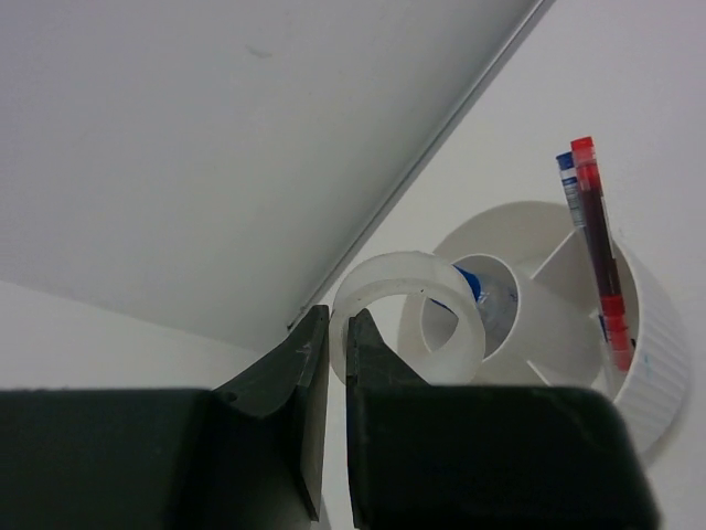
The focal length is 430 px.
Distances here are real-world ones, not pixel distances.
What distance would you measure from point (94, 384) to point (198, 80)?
0.335 m

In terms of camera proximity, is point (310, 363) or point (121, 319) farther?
point (121, 319)

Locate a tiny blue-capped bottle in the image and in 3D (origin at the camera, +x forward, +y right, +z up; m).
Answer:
[487, 300], at (0.220, 0.067, -0.015)

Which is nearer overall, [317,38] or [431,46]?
[317,38]

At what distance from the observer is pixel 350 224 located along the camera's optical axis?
0.571 meters

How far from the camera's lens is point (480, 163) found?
422 mm

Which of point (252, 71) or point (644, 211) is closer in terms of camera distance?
point (644, 211)

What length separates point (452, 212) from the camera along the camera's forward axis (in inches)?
16.78

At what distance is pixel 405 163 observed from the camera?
543 mm

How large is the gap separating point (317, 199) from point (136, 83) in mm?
227

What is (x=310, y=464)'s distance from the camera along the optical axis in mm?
94

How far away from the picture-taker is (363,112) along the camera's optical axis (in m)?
0.494

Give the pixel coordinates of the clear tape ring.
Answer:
(412, 289)

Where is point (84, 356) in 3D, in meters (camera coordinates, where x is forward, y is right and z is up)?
(0.471, -0.300, -0.094)

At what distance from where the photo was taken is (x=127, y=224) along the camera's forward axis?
1.620 feet

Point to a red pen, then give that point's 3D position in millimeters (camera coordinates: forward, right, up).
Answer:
[601,254], at (204, 117, 8)

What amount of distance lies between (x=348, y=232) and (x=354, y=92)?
0.177 metres

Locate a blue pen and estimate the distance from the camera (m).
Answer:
(568,177), 0.208 m

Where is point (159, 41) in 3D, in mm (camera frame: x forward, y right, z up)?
(406, -187, 218)

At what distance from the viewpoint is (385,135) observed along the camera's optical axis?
515 millimetres

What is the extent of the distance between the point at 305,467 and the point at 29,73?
47.8 centimetres

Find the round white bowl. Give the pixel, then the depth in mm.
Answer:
(655, 331), 189 mm
